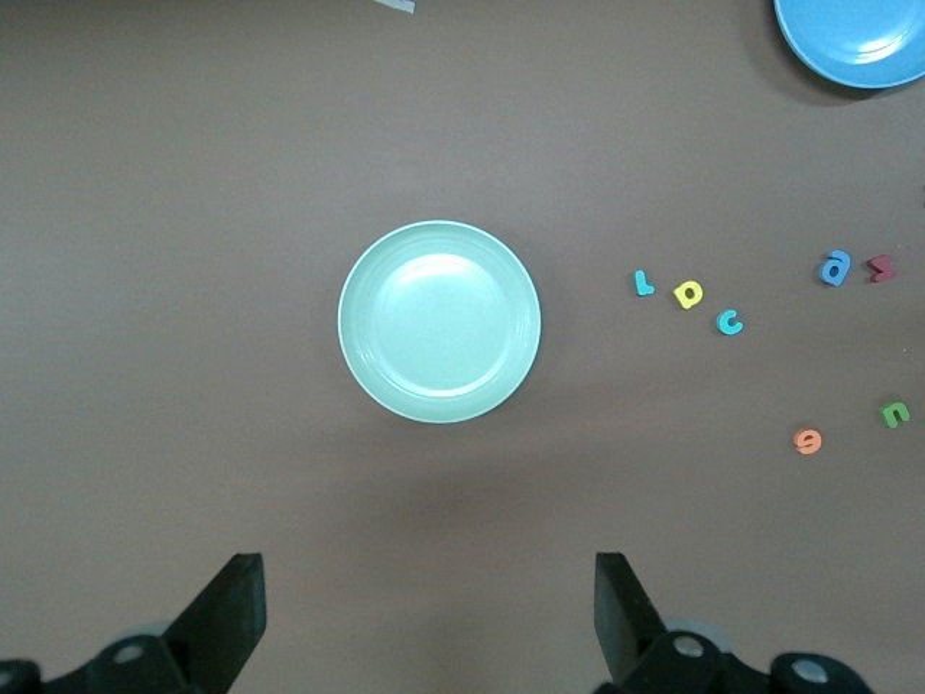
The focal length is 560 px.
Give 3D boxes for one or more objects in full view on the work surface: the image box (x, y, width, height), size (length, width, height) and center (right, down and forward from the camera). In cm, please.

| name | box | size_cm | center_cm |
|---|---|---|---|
| mint green plate | [338, 221, 203, 203] | [19.3, 19.1, 2.2] | [-2.2, -2.4, 56.0] |

